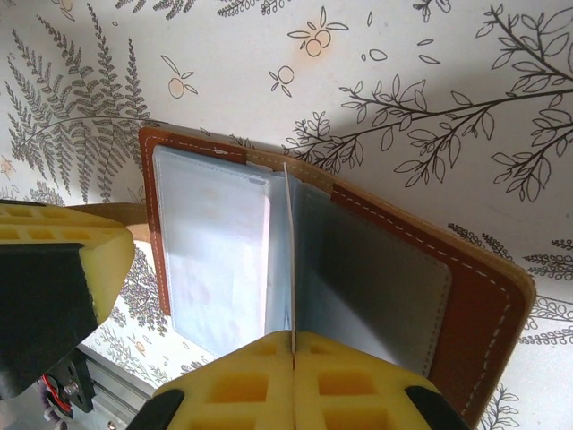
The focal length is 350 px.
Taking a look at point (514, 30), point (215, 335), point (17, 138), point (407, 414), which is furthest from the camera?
point (17, 138)

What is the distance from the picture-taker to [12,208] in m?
0.141

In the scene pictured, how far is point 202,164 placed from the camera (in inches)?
5.26

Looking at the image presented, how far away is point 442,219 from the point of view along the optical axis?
4.10 inches

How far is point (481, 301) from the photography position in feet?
0.319

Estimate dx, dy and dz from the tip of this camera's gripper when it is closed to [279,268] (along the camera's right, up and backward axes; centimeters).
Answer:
(-0.5, 1.6, -3.5)

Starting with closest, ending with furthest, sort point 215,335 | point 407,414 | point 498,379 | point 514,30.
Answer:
1. point 407,414
2. point 514,30
3. point 498,379
4. point 215,335

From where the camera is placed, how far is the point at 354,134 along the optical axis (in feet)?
0.359

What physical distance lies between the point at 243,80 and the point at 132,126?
70 millimetres

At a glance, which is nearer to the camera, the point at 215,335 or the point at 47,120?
the point at 215,335

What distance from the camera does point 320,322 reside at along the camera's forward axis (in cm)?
13.3

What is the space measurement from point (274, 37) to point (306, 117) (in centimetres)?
2.7

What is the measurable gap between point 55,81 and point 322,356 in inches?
7.79

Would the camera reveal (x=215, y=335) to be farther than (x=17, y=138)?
No

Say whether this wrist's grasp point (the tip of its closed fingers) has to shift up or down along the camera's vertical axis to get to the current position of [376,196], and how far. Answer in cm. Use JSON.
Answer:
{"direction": "up", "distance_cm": 4.1}

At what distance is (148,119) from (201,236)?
0.194 feet

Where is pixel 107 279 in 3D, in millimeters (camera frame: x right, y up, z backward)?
(-73, -26, -141)

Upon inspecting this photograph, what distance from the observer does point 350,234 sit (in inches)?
4.54

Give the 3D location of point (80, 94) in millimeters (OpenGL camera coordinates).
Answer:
(-106, 61, -176)

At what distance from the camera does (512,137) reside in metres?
0.088

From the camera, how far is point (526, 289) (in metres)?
0.092

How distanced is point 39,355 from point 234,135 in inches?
4.18

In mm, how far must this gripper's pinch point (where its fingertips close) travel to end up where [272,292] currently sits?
39

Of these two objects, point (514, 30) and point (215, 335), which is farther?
point (215, 335)

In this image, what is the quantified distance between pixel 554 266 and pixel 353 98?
0.073 m

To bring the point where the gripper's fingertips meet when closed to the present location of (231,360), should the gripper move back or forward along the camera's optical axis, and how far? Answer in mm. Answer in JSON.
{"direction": "back", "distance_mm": 20}

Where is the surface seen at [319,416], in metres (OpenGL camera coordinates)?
(0.005, -0.032, -0.055)
